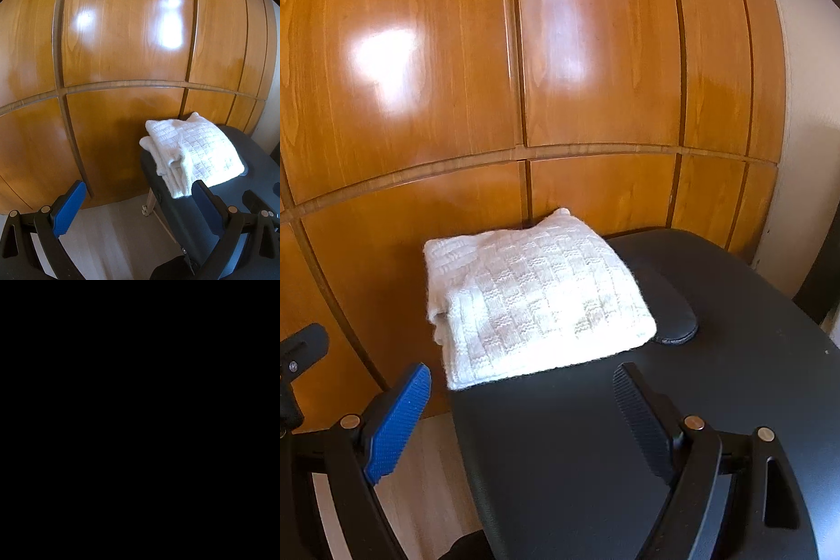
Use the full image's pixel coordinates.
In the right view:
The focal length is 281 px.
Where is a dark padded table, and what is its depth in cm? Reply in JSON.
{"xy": [731, 379], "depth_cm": 25.8}
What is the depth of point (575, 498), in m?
0.197
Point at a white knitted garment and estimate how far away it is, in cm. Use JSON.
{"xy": [537, 296], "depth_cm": 33.0}
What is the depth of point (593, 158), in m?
0.494
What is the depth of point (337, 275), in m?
0.434
